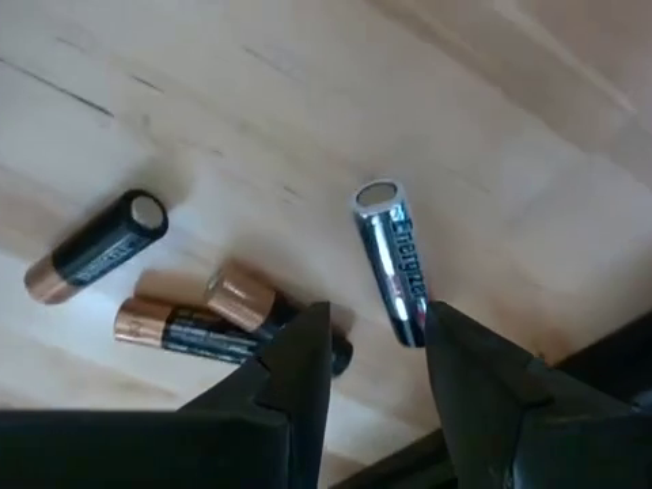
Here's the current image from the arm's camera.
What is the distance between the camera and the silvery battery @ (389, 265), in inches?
4.2

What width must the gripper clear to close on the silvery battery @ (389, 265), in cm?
1.2

